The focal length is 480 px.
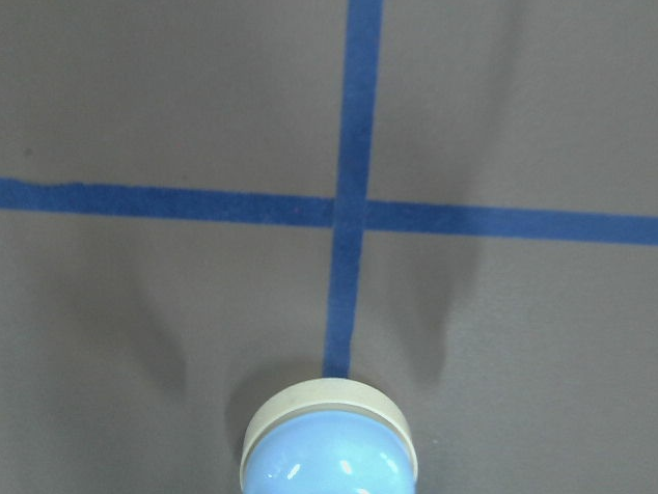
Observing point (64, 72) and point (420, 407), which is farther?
point (420, 407)

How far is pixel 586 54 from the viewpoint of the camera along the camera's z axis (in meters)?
0.140

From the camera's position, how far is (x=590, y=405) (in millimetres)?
181

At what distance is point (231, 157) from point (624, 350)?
154 mm

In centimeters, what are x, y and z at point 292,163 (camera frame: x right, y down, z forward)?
(-1.1, -2.6, 14.8)

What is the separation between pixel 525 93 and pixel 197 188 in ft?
0.338

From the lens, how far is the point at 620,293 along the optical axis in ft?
0.546

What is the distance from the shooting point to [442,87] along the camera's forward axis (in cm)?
14.2

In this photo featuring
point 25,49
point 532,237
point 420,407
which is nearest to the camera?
point 25,49

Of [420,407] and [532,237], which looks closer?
[532,237]

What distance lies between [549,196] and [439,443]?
10.1 cm

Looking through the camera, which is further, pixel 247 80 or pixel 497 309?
pixel 497 309

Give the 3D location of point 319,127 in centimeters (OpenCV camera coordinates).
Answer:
(-0.3, -3.6, 14.4)

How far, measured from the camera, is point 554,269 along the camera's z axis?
16.3 cm

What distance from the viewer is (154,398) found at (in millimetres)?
174

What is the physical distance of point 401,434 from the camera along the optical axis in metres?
0.164

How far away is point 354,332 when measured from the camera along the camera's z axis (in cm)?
16.8

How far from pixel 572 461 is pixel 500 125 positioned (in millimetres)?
137

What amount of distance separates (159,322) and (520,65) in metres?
0.140

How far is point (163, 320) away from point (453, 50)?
4.93 inches

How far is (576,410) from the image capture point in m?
0.182

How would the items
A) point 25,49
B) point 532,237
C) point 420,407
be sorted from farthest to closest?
point 420,407
point 532,237
point 25,49

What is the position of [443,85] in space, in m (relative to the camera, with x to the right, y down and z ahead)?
(0.034, -0.047, 0.142)
